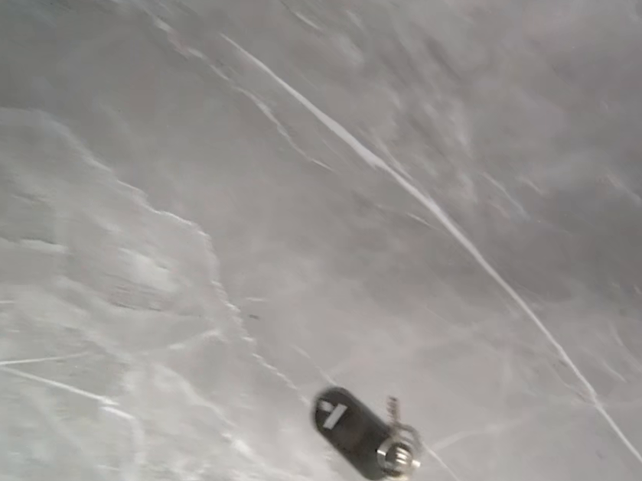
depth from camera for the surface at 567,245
About 0.242 m.
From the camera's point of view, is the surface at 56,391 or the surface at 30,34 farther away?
The surface at 30,34.
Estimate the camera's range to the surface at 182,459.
About 0.261 m.
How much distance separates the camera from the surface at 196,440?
About 0.262 m.
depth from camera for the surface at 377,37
About 0.294 m.
